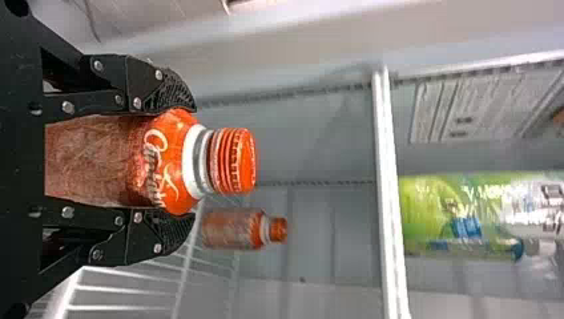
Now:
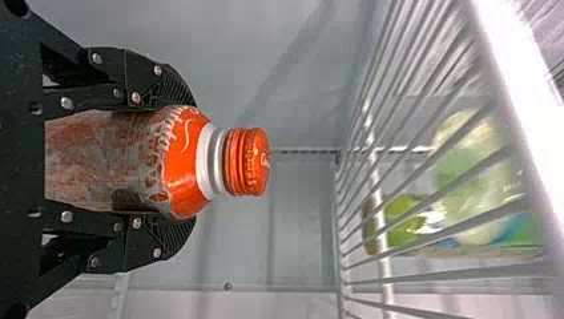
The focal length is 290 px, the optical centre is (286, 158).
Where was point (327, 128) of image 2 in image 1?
[368, 166]
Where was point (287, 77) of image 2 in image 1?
[331, 139]
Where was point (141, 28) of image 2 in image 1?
[245, 124]
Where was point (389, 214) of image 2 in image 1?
hidden
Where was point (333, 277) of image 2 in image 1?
[380, 275]
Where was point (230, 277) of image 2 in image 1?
[304, 272]
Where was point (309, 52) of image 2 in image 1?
[341, 127]
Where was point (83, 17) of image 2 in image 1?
[218, 123]
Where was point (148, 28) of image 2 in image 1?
[249, 124]
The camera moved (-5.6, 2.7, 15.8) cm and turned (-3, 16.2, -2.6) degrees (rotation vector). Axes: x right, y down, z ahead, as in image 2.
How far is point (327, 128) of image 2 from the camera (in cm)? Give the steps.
In image 1: (368, 166)
Lens distortion: small
Without the rotation = (368, 166) rotated by (3, -16.2, 2.6) degrees = (284, 152)
Parallax in x = 284 - 327 = -43 px
Pixels from centre = 284 - 286 = -2 px
Depth = (focal length * move right - pixels from centre * move ahead) / parallax = (290 * (-5.6) - (-2) * 15.8) / (-43) = (-1624 - (-31.6)) / (-43) = -1592.4 / (-43) = 37.0 cm
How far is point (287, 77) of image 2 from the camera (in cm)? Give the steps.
In image 1: (331, 139)
Lens distortion: small
Without the rotation = (331, 139) rotated by (3, -16.2, 2.6) degrees = (250, 124)
Parallax in y = 124 - 77 = 47 px
Pixels from centre = 124 - 158 = -34 px
Depth = (focal length * move down - pixels from centre * move ahead) / parallax = (290 * 2.7 - (-34) * 15.8) / 47 = (783 - (-537.2)) / 47 = 1320.2 / 47 = 28.1 cm
